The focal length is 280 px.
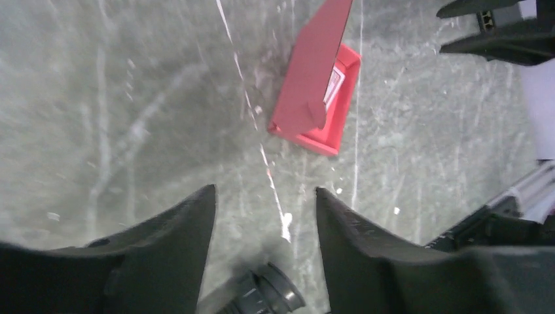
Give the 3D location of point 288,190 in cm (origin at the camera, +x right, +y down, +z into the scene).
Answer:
(1.3, 3.6, 32.2)

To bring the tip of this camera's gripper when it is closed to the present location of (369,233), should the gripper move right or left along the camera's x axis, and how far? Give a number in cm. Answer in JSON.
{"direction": "right", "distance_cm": 3.5}

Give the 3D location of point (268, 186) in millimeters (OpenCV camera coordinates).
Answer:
(-10, 30, 311)

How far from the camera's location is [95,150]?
0.787 ft

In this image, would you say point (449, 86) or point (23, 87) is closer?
point (23, 87)

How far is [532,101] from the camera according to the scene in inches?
23.98

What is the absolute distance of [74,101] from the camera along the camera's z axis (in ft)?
0.769

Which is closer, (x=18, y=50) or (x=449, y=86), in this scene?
(x=18, y=50)

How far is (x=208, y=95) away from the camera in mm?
285

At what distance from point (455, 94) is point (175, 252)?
524mm

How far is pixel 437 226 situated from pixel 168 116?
0.418 m

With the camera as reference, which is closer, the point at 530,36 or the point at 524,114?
the point at 530,36

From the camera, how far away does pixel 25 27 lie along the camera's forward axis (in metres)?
0.222

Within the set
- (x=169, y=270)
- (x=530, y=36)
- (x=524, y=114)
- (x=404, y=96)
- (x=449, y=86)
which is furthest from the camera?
(x=524, y=114)

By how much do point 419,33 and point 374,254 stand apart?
1.551ft

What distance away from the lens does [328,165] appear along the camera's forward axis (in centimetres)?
34.8

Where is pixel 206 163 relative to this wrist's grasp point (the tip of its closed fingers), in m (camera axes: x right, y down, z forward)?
(-0.064, -0.013, 0.133)

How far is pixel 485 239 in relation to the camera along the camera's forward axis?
0.471 m

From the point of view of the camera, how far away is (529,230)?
0.431 metres

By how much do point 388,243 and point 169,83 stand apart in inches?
9.90

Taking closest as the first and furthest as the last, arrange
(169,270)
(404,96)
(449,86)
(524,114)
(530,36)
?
(169,270) → (530,36) → (404,96) → (449,86) → (524,114)

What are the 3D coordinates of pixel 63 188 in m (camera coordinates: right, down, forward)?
(-0.175, 0.024, 0.229)

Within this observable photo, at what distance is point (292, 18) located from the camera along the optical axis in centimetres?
33.2

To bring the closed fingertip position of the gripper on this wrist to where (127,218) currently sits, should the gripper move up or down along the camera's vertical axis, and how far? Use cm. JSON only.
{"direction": "down", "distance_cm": 3.6}

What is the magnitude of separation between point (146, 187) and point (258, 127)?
0.127 metres

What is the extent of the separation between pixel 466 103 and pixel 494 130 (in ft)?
0.313

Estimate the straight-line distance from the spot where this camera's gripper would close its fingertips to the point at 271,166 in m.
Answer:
0.164
